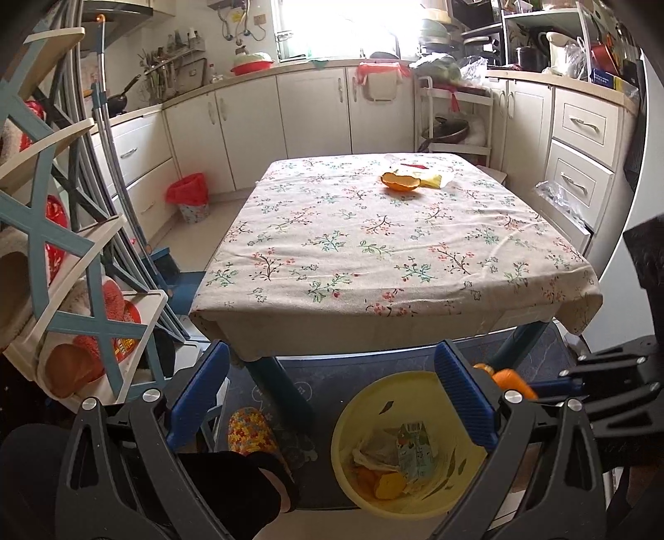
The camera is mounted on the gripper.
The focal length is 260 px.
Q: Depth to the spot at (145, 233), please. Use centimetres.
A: Roughly 109.7 cm.
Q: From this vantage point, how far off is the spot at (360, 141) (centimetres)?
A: Roughly 130.0 cm.
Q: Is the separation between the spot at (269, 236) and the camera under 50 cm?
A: Yep.
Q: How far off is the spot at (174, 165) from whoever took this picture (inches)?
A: Roughly 51.8 in.
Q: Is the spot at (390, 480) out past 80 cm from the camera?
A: Nope.
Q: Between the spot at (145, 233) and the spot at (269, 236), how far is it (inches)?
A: Roughly 47.3 in.
